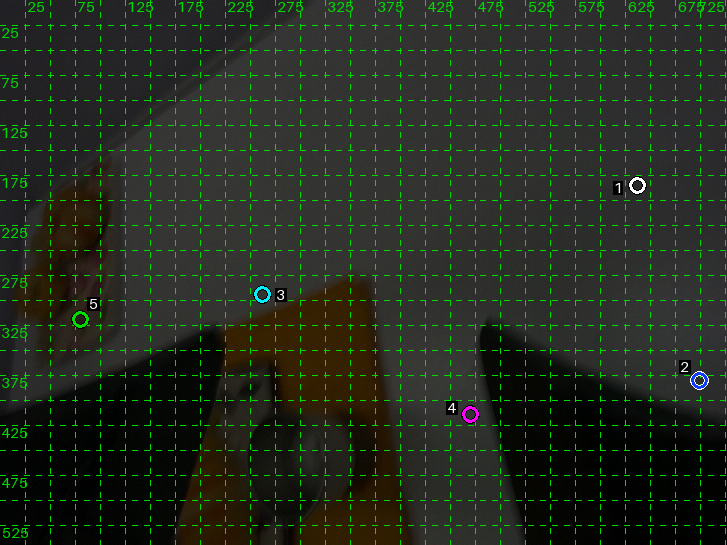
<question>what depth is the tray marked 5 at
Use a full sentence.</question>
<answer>From where the picture was taken, the tray marked 5 is about 666mm away.</answer>
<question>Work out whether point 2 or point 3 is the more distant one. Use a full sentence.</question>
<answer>Between point 2 and point 3, the one lying at greater depth is point 3.</answer>
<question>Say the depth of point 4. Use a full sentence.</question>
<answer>The camera is separated from point 4 by 337mm.</answer>
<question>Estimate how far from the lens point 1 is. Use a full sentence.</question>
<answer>The picture puts point 1 at a depth of 307mm.</answer>
